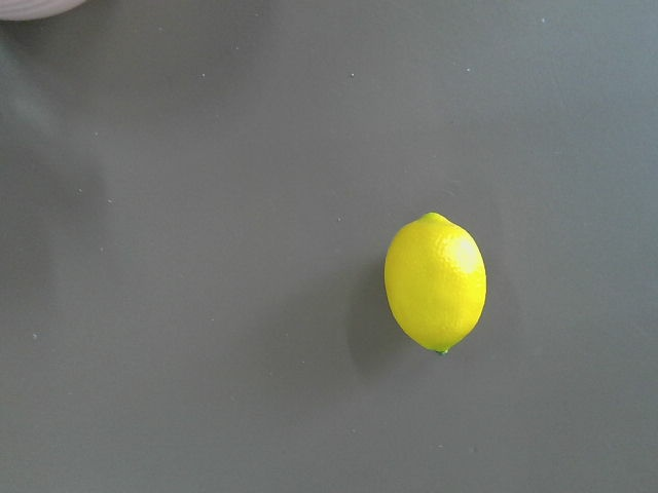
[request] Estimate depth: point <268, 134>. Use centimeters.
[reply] It's 36.3cm away.
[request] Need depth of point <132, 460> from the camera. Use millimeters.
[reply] Point <132, 460> sits about 341mm away.
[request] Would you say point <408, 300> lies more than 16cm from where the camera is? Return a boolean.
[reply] True
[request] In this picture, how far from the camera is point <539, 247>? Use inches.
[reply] Around 14.2in.
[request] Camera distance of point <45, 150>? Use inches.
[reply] Roughly 14.1in.
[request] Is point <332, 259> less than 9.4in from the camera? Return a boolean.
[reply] False
